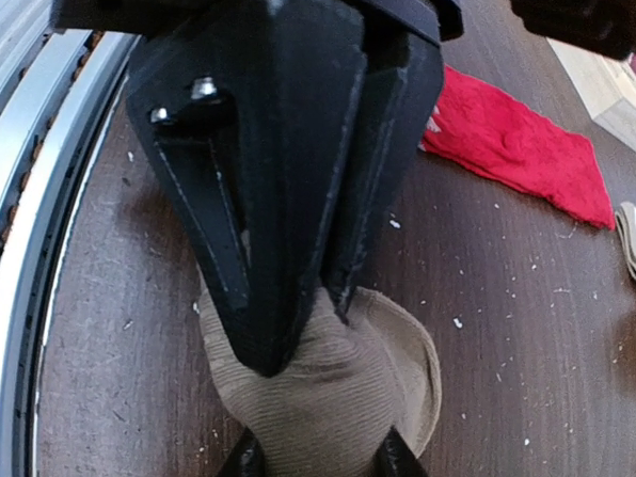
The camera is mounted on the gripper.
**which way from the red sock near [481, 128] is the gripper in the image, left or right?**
Left

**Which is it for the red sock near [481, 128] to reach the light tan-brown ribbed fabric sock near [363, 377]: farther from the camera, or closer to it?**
Closer

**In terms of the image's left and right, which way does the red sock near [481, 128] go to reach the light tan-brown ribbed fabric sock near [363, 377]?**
Left

